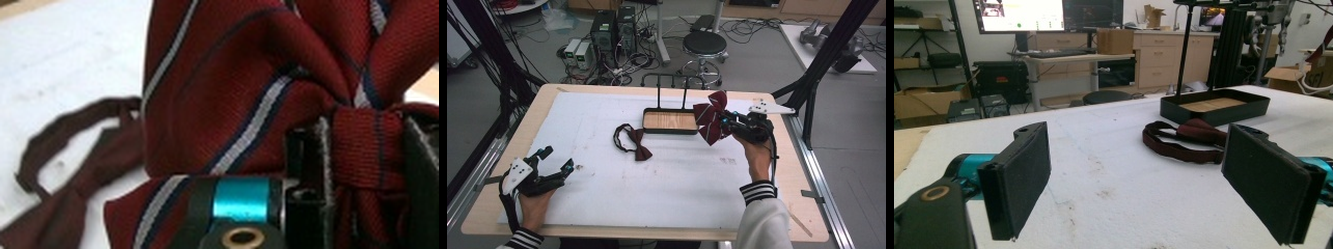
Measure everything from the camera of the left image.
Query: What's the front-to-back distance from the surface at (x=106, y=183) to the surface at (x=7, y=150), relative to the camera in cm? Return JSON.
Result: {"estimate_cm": 5.7}
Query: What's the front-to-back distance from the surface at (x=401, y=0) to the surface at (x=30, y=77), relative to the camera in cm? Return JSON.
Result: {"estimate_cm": 43.0}
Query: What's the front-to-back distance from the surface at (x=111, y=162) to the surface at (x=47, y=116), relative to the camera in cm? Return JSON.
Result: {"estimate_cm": 9.8}
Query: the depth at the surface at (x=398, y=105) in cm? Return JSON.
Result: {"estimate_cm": 10.3}
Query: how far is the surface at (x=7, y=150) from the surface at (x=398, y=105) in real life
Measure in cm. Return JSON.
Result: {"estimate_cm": 39.0}
